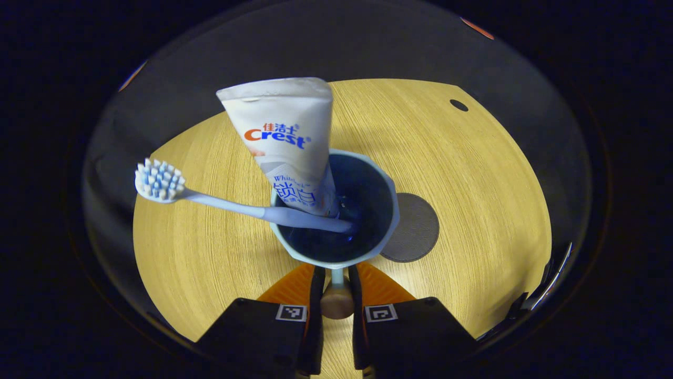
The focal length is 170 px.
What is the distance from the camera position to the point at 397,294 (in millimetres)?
78

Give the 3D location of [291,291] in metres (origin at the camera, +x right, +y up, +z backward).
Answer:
(-0.027, -0.068, -0.083)

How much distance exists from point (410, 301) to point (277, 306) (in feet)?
0.231

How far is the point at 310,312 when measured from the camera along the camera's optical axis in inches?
2.56

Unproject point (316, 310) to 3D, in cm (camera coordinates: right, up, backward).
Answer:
(-1.0, -7.1, -6.8)

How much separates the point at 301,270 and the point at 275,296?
0.035 meters

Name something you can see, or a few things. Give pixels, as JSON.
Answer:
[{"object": "dark round coaster", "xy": [418, 228]}, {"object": "white toothpaste tube", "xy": [288, 142]}, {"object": "wooden desktop", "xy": [473, 173]}, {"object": "light blue toothbrush", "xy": [210, 202]}, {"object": "pale blue cup", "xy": [336, 210]}]

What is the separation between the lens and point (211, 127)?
312mm

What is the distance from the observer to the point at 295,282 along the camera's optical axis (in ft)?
0.305

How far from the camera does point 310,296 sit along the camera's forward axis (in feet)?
0.261

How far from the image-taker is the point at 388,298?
0.247 feet

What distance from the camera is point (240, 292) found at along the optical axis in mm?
169

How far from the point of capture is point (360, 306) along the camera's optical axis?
70 mm
